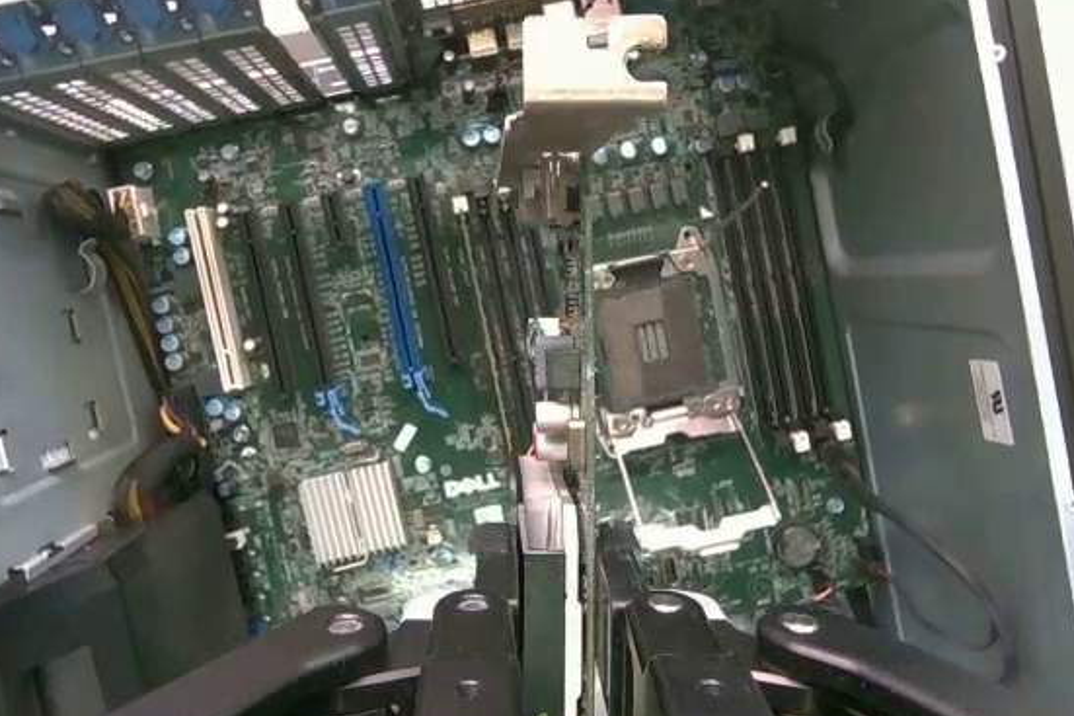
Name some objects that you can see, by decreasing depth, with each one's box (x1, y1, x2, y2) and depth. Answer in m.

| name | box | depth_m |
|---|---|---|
| silver heatsink | [298, 460, 407, 568] | 0.362 |
| black cable bundle | [41, 179, 207, 525] | 0.301 |
| black cable bundle | [823, 445, 1019, 685] | 0.283 |

